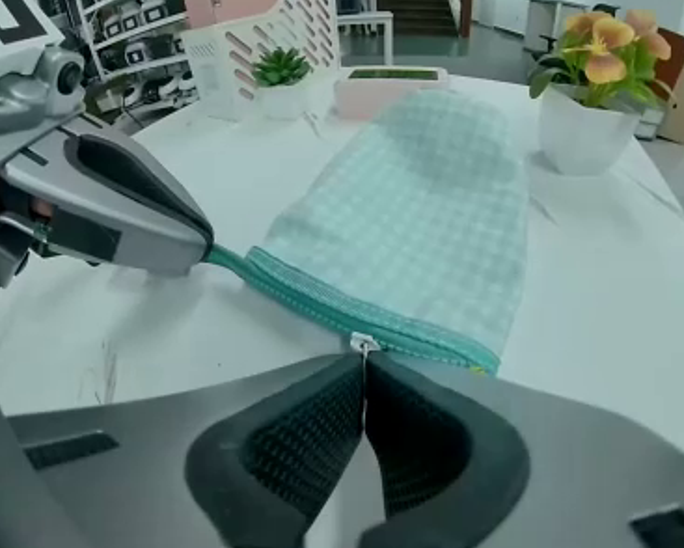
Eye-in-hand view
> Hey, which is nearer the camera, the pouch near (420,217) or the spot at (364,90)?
the pouch near (420,217)
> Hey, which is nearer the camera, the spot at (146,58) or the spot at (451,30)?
the spot at (146,58)
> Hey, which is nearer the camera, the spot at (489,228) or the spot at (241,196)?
the spot at (489,228)
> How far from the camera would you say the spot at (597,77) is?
12.0 centimetres
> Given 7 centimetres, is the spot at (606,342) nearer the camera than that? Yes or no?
no
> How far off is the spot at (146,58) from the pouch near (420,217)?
366.8 centimetres
